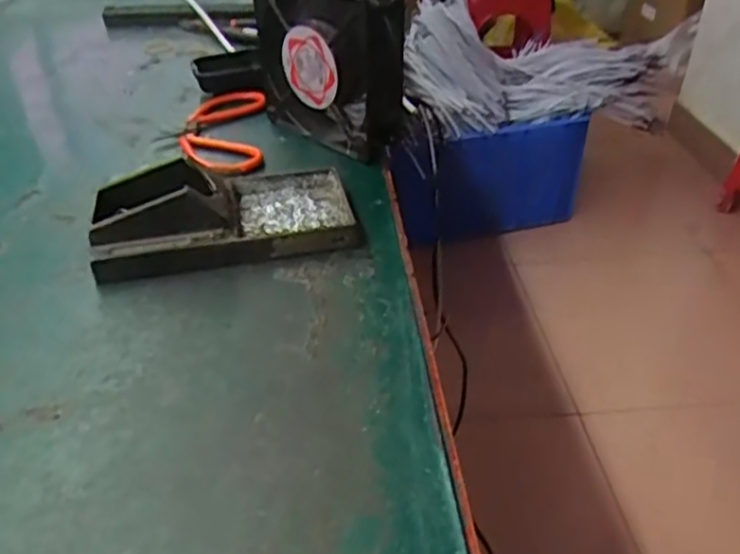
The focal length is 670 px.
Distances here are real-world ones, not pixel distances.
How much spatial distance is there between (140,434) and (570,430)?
45.08 inches

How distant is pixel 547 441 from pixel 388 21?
1.04 metres

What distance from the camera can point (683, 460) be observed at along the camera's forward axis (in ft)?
4.40

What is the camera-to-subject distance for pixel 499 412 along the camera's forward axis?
4.317 ft

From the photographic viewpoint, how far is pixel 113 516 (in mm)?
274

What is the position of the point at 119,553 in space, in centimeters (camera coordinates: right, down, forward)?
(-9.7, 10.7, 26.1)

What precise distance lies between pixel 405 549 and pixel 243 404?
0.343 ft

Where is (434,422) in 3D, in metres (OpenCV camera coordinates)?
(0.030, 0.067, 0.309)

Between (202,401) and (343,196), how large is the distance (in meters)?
0.18

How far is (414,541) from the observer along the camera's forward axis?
26.3cm

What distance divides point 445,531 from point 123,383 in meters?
0.17

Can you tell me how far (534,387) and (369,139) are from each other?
97.0cm

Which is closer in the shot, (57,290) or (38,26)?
(57,290)

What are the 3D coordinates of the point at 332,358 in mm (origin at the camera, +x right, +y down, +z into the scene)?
(-19, 42, 347)

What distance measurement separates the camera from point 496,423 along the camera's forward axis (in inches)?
52.16

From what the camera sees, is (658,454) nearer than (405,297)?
No

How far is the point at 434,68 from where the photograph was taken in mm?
1570

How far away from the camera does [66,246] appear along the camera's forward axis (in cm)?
43.3

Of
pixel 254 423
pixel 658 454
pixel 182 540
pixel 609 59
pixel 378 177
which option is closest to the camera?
pixel 182 540

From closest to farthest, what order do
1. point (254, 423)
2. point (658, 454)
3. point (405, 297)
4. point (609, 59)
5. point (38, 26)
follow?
point (254, 423) → point (405, 297) → point (38, 26) → point (658, 454) → point (609, 59)

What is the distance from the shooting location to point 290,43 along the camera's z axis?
0.51 m

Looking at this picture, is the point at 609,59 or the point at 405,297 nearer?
the point at 405,297

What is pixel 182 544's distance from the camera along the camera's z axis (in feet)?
0.86
